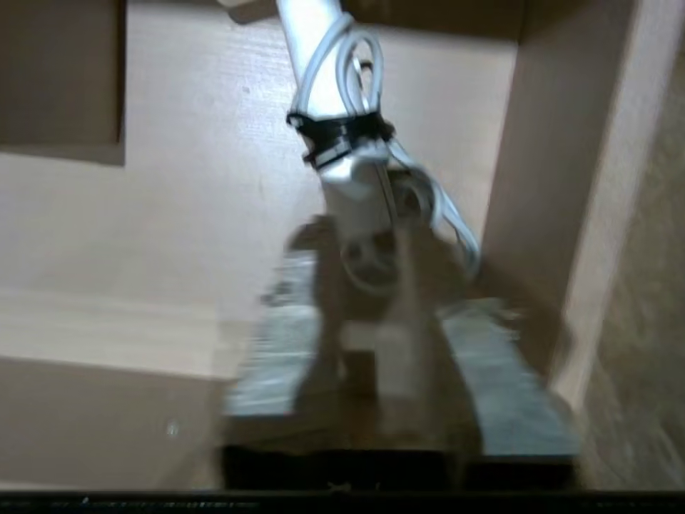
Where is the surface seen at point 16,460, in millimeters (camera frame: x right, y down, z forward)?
(-183, 114, 250)

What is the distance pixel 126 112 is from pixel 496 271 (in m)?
0.248

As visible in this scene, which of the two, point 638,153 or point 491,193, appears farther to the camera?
point 491,193

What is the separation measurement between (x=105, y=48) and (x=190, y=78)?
0.050m

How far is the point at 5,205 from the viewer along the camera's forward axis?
295 mm

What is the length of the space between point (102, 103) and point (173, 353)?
0.559 ft

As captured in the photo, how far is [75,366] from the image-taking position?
0.320 meters

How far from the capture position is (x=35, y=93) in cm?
21.4

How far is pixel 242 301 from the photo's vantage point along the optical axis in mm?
316

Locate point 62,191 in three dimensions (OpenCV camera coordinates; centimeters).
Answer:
(-18.3, -4.3, 29.5)

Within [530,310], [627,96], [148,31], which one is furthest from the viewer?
[148,31]

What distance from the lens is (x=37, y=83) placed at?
0.215 m

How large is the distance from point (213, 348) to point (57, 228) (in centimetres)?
13.1

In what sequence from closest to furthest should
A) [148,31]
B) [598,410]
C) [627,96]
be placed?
[627,96] → [148,31] → [598,410]

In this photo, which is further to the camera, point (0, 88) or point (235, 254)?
point (235, 254)

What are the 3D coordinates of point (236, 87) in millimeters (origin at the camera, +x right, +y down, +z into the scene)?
(-66, -106, 286)

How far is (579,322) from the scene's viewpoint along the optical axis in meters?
0.194

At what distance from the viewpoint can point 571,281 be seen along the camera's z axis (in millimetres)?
192

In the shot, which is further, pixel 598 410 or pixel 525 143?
pixel 598 410

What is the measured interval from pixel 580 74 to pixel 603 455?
11.13 inches

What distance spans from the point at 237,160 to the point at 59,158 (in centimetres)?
11.5

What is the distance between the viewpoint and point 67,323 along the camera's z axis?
0.315 m

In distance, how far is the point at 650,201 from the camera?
32.1 cm
